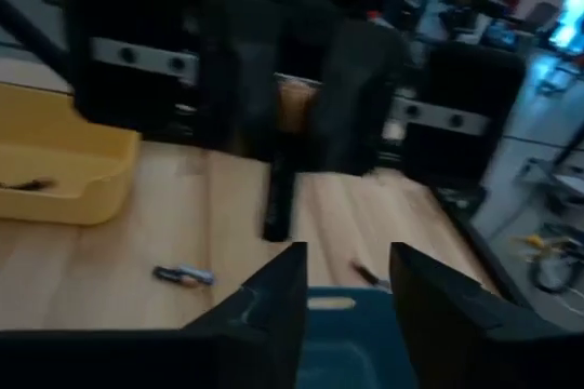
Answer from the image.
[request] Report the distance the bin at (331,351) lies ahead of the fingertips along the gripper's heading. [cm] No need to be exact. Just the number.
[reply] 17
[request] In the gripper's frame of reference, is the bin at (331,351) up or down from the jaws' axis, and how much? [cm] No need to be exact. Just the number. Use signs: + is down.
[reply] 21
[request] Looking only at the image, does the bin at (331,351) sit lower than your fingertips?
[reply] yes
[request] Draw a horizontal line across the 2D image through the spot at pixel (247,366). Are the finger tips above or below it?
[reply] above
